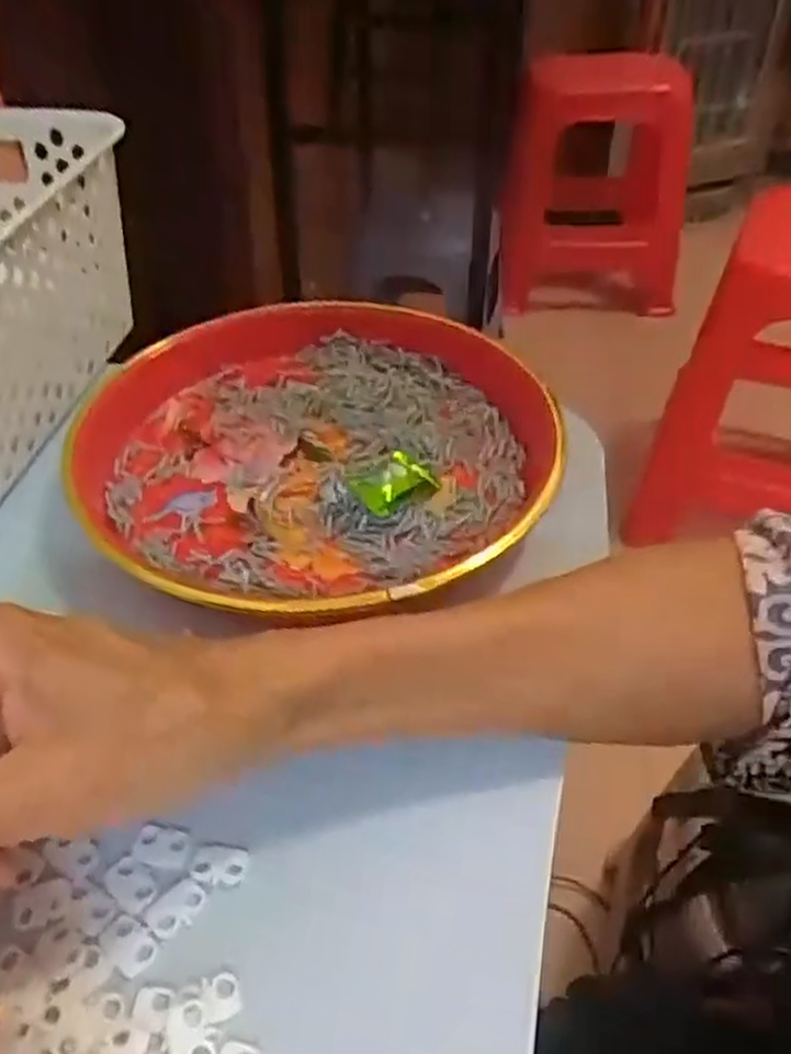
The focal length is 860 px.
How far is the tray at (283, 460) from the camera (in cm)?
40.2
